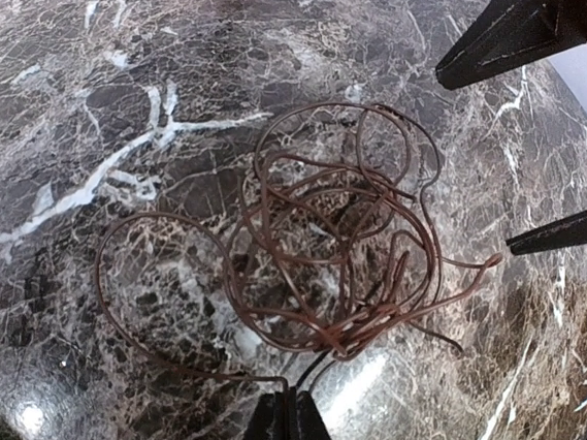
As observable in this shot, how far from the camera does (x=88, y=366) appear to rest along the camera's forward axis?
0.103 metres

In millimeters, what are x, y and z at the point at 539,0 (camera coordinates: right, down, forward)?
(81, -71, 81)

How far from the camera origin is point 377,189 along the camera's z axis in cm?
16.3

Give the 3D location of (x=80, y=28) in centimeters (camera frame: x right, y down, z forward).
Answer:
(-10.7, -9.8, 13.9)

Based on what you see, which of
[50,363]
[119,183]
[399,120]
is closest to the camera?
[50,363]

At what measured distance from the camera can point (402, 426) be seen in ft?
0.436

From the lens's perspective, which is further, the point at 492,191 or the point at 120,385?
the point at 492,191

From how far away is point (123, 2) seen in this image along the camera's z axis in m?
0.151

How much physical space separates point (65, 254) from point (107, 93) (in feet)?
0.238

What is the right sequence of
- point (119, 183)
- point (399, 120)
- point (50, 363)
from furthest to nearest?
point (399, 120), point (119, 183), point (50, 363)

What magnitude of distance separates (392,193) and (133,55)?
0.141m

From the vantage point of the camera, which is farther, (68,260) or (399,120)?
(399,120)

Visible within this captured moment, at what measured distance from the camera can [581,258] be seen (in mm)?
213

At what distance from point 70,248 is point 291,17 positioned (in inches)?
6.57

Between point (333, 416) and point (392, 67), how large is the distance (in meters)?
0.188

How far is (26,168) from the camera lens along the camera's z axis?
0.114 meters

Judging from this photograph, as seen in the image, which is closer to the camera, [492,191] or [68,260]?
[68,260]

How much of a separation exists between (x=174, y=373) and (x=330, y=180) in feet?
0.336

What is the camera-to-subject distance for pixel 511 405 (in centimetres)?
15.4

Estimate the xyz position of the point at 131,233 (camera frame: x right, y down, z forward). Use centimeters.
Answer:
(-6.0, 0.5, 12.2)

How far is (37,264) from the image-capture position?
107 mm

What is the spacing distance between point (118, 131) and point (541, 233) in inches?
6.31

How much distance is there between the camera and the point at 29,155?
0.116m
